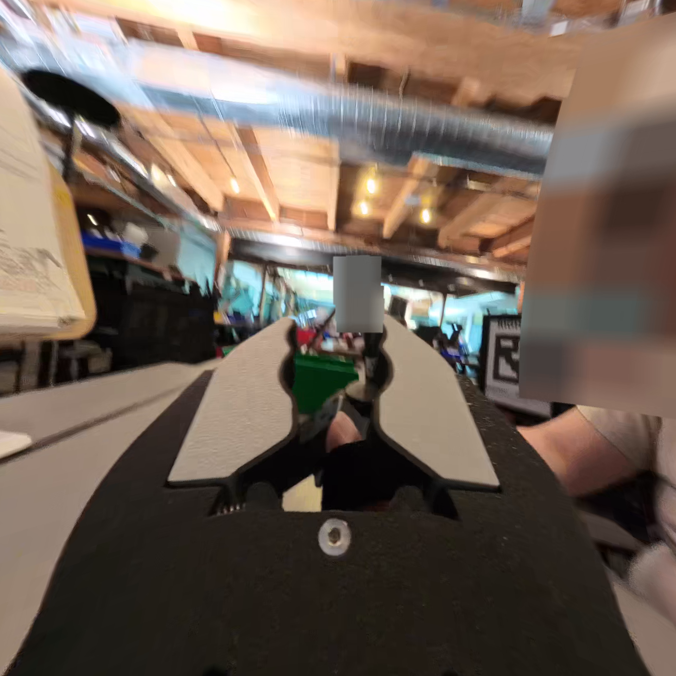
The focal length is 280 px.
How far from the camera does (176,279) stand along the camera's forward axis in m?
2.935

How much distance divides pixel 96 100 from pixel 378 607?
2.350 meters

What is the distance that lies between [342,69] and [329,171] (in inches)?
77.30

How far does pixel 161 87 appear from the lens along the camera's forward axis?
225.8cm

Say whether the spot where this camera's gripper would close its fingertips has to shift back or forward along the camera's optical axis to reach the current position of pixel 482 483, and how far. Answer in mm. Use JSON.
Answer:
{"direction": "back", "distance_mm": 82}

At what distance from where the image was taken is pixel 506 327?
2.923 feet

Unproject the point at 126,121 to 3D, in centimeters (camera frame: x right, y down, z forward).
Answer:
(-253.6, -258.6, 339.6)

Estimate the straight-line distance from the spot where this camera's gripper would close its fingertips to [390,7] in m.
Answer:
2.686

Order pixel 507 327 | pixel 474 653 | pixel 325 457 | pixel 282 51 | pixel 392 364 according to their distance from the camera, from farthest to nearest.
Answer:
pixel 282 51 > pixel 507 327 > pixel 325 457 > pixel 392 364 > pixel 474 653

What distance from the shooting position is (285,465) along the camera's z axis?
7.2 cm

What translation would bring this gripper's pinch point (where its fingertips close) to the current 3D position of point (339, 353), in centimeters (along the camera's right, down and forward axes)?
(1.5, 12.5, 197.4)

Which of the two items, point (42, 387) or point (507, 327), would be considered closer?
point (507, 327)

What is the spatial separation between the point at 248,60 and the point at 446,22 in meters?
1.844

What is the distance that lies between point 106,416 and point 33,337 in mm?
169

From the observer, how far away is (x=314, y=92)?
2248mm

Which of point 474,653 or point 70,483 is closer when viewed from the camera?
point 474,653

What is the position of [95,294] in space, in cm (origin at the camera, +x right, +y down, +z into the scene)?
(-209.8, -37.6, 245.5)

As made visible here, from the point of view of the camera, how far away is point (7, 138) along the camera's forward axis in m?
0.304

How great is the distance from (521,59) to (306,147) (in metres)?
2.583

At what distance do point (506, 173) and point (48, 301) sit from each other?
3478mm

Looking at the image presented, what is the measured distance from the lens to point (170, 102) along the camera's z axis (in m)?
2.399

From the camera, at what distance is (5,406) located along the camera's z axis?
15.53 inches

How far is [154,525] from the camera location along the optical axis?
2.12 inches

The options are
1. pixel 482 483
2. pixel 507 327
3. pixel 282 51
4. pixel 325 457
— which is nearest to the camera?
pixel 482 483

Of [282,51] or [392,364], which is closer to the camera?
[392,364]

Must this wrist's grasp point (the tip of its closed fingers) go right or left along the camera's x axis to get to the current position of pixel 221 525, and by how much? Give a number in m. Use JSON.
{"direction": "left", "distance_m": 0.020}

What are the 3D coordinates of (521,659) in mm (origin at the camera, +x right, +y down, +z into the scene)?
(24, 43, 38)
